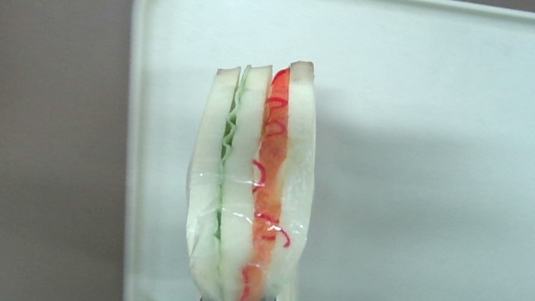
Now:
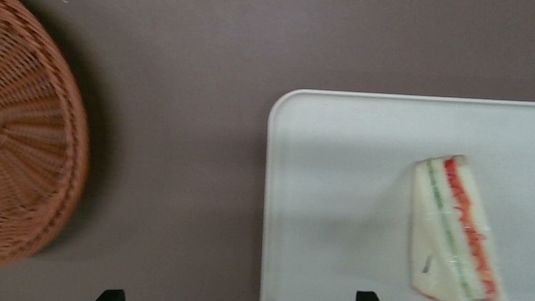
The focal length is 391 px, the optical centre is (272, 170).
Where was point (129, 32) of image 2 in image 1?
out of view
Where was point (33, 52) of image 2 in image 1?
out of view
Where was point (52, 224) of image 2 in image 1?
out of view
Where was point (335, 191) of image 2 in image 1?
hidden
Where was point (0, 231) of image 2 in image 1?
out of view
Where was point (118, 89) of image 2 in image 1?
out of view
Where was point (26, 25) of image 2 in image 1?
out of view
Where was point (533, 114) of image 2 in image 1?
out of view
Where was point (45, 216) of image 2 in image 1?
out of view
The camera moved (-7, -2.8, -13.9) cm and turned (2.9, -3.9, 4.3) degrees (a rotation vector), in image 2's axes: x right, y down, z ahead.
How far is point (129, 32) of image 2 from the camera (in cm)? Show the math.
In image 1: out of view, so can't triangulate
Depth by eye ~ 38.0 cm
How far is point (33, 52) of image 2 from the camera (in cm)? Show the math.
In image 1: out of view, so can't triangulate
Depth by eye ~ 37.8 cm
